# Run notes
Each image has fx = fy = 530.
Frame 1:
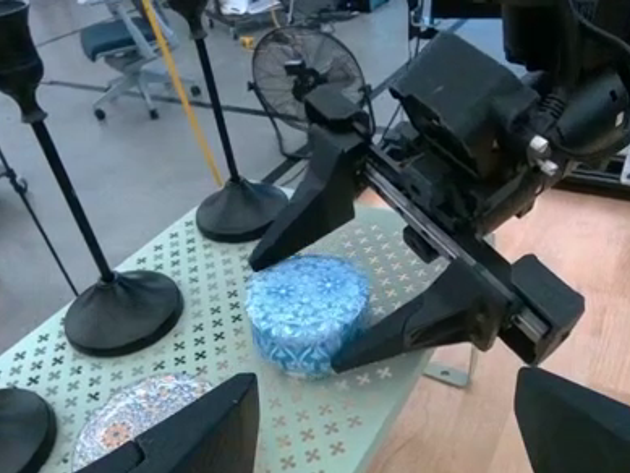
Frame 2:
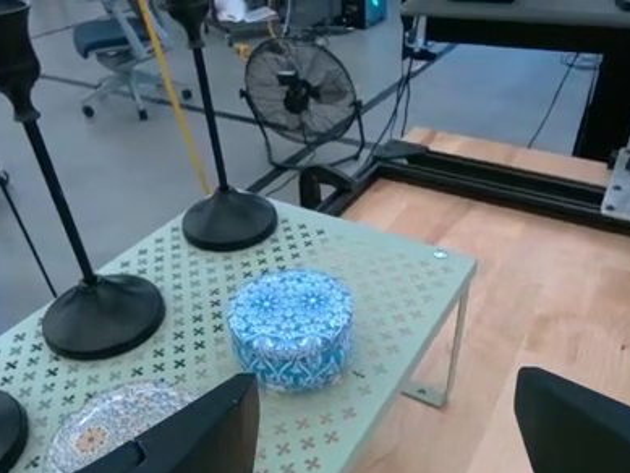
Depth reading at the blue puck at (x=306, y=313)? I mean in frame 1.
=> About 9.6in
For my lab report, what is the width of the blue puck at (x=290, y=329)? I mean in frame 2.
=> About 2.3in
